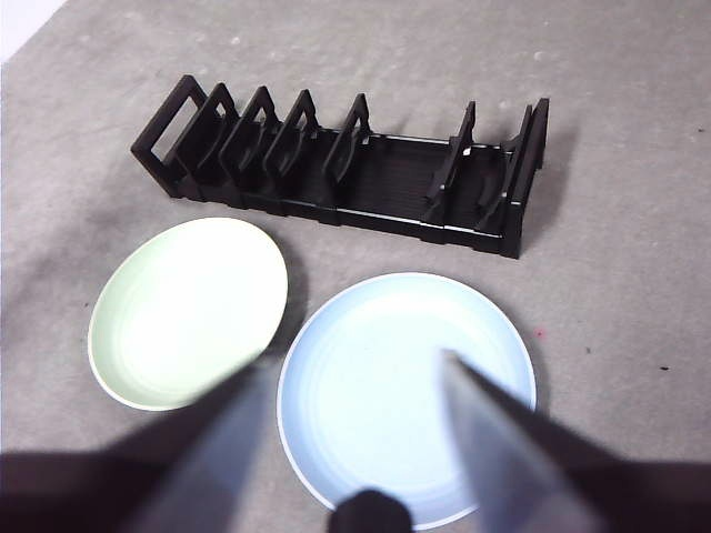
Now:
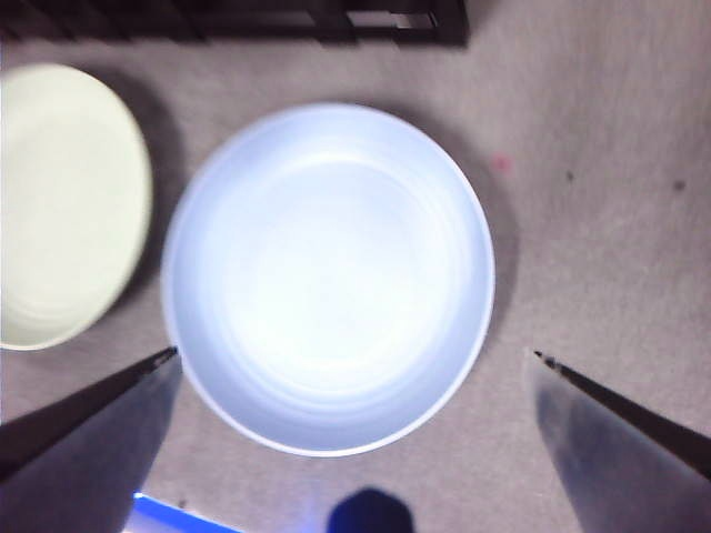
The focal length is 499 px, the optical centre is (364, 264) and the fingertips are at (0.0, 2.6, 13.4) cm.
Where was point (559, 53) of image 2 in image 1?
[581, 272]
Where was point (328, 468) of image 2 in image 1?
out of view
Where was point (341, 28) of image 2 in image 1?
[438, 231]
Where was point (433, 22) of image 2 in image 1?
[500, 236]
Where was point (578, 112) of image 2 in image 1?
[593, 310]
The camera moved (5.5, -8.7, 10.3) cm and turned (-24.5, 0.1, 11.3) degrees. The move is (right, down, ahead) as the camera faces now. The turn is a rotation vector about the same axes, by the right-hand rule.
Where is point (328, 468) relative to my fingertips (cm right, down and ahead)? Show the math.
Same point in image 1: out of view, so can't triangulate
Depth ~ 30.3 cm
Right of the camera = (x - centre x) * depth / focal length = (328 - 364) * 30.3 / 499 = -2.2 cm
Down from the camera = (y - centre y) * depth / focal length = (468 - 264) * 30.3 / 499 = 12.4 cm
Offset = (right, down, depth) - fingertips = (-2.2, 12.4, 30.3) - (0.0, 2.6, 13.4) = (-2.2, 9.8, 16.9) cm
Would closing now pinch that exact spot? no
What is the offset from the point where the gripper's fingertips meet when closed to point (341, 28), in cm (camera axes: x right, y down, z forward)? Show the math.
Same point in image 1: (438, 231)
Lens distortion: small
With the camera's turn undone = (438, 231) rotated by (24.5, -0.1, -11.3) degrees = (415, -20)
Disparity in x = 415 - 341 = 74 px
Pixels from centre = 415 - 364 = 51 px
Depth = (focal length * move right - pixels from centre * move ahead) / disparity = (499 * 5.5 - 51 * 10.3) / 74 = (2744.5 - 525.3) / 74 = 2219.2 / 74 = 30.0 cm
Right of the camera = (x - centre x) * depth / focal length = (341 - 364) * 30.0 / 499 = -1.4 cm
Down from the camera = (y - centre y) * depth / focal length = (28 - 264) * 30.0 / 499 = -14.2 cm
Offset = (right, down, depth) - fingertips = (-1.4, -14.2, 30.0) - (0.0, 2.6, 13.4) = (-1.4, -16.8, 16.6) cm
Would closing now pinch that exact spot? no
